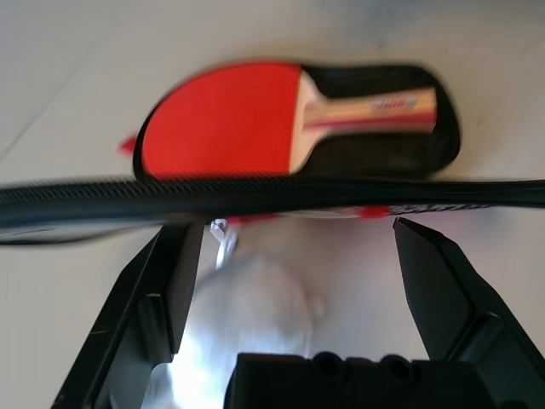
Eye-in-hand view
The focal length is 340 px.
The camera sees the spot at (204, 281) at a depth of 25.7 cm.
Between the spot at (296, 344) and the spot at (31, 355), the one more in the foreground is the spot at (296, 344).
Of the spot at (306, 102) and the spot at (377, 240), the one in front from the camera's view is the spot at (377, 240).
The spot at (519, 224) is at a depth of 22.7 cm.
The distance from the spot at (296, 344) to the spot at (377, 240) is 9.2 cm.
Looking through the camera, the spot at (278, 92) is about 30.5 cm away.
